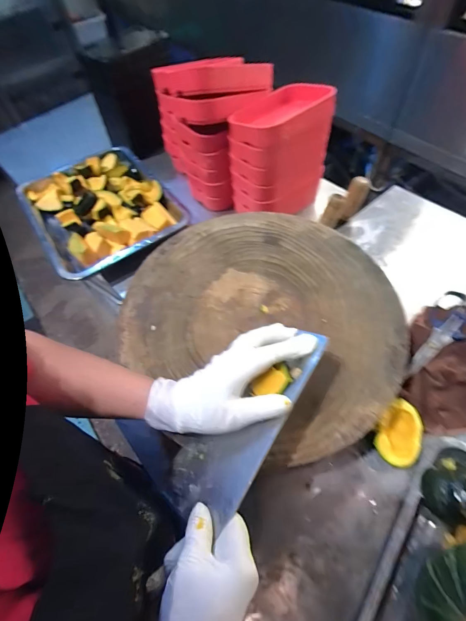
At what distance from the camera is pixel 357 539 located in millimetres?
420

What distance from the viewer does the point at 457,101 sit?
1067 millimetres

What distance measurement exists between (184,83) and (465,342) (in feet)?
2.057

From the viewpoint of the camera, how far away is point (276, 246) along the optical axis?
0.538 metres

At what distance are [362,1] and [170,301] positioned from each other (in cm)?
118.9

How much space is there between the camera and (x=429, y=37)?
3.198ft

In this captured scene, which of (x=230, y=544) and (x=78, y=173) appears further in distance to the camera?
(x=78, y=173)

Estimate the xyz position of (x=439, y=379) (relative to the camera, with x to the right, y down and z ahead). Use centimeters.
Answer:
(30.5, 10.2, 48.3)

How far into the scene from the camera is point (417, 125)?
1176 millimetres

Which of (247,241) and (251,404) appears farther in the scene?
(247,241)

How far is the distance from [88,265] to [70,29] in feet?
6.217

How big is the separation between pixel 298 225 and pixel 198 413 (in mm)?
369

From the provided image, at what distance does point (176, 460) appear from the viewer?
1.231ft

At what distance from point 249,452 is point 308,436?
0.288ft

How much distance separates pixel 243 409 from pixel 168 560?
14.3cm

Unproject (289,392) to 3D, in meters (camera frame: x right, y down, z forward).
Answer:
(0.061, 0.088, 0.350)

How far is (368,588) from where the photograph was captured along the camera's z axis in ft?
1.271

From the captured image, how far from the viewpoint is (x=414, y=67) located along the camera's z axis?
1.063 meters

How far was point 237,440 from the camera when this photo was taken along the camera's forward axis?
1.141 ft

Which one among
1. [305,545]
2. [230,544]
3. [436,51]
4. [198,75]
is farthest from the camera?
[436,51]

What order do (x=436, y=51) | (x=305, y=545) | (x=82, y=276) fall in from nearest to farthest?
(x=305, y=545) < (x=82, y=276) < (x=436, y=51)

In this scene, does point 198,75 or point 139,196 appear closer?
point 198,75

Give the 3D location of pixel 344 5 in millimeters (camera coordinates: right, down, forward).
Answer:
(360, -982, 1051)
